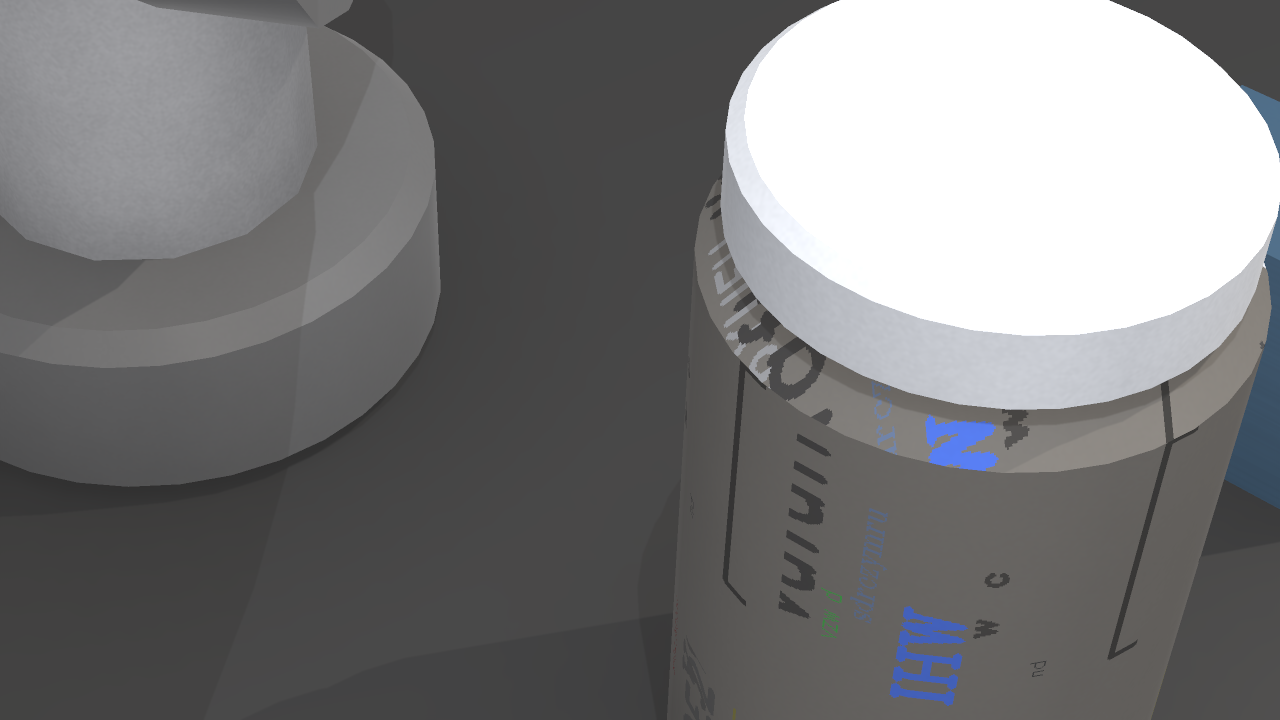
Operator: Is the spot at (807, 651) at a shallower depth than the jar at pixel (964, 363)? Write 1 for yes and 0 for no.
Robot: 0
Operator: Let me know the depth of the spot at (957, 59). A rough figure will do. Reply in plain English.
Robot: Looks like 11 in.
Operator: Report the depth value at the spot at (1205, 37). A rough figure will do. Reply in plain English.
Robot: It's roughly 19 in from the lens.
